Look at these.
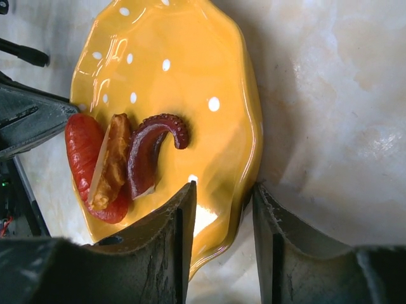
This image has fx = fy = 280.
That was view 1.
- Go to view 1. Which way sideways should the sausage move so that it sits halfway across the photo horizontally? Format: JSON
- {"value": "right"}
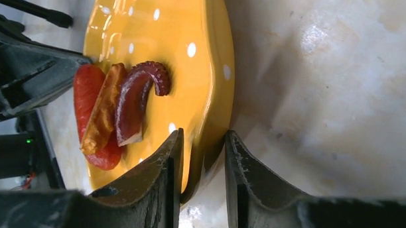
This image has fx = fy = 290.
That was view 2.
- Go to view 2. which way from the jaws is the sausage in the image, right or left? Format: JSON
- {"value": "left"}
